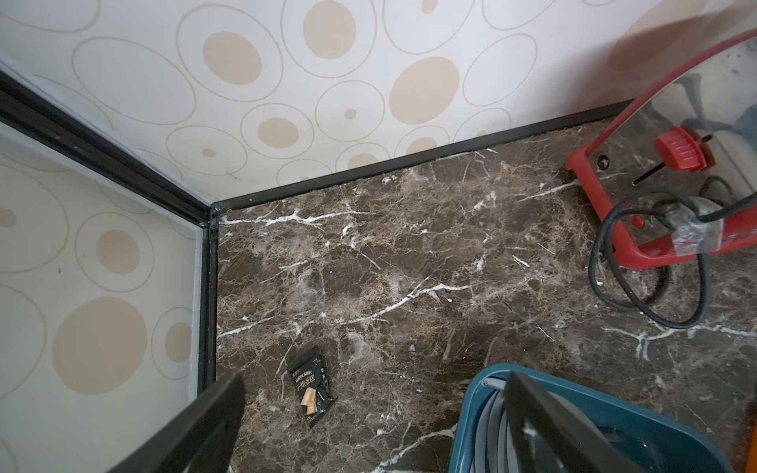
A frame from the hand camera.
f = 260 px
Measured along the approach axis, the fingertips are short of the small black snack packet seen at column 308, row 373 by 176 millimeters.
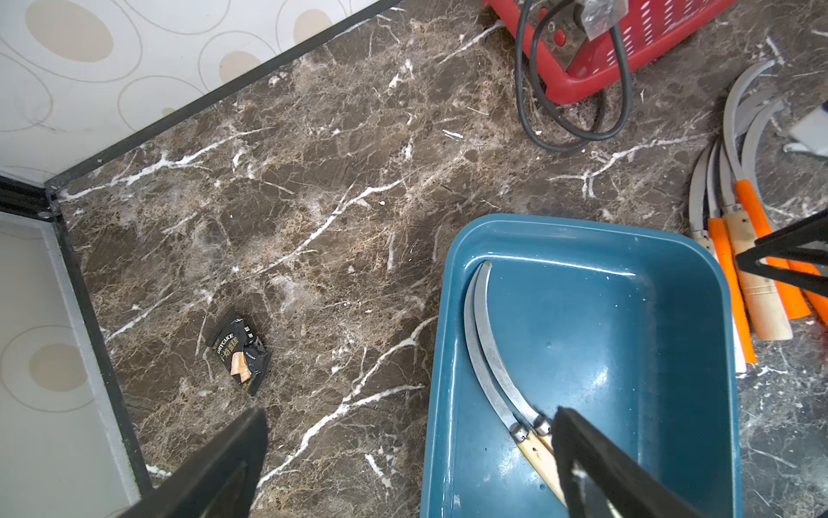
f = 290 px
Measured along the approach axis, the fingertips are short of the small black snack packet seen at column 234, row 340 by 175 millimeters.
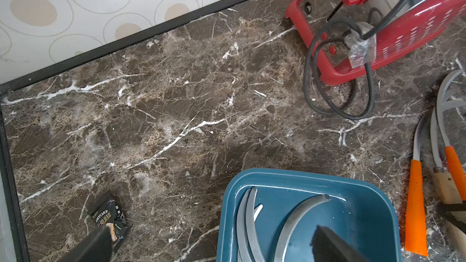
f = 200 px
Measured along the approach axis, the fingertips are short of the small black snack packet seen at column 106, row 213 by 171 millimeters.
